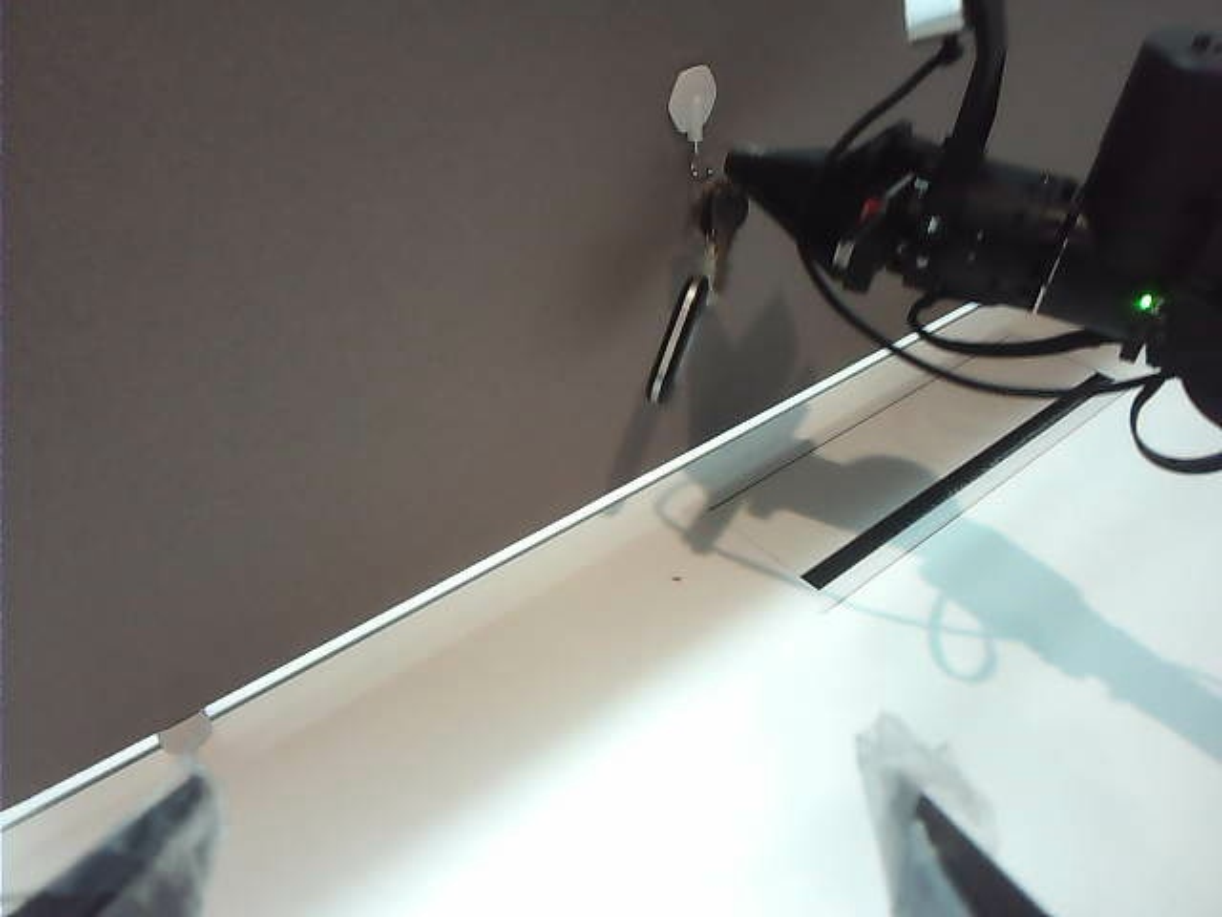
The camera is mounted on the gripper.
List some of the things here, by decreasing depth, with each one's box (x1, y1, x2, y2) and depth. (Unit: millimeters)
black key fob: [647, 275, 710, 403]; 501 mm
white adhesive wall hook: [668, 65, 716, 178]; 430 mm

